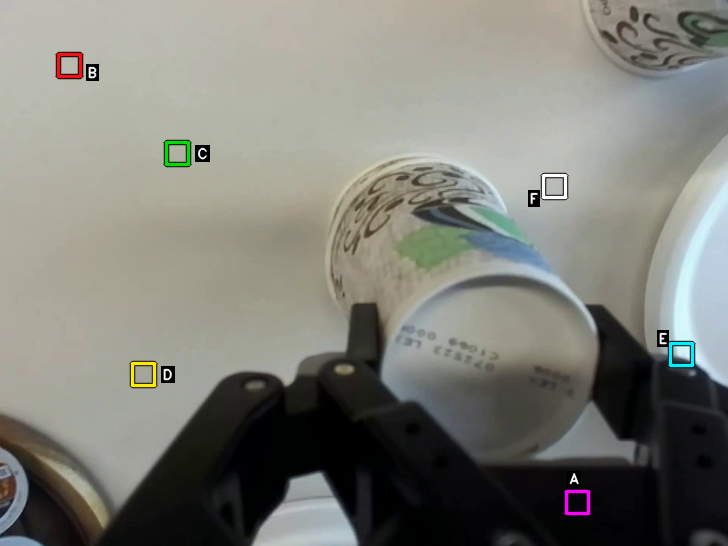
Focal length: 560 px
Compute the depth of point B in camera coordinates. 25 cm
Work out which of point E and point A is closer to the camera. point A
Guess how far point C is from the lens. 26 cm
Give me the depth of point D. 30 cm
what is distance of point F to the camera 28 cm
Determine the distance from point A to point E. 25 cm
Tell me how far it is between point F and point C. 18 cm
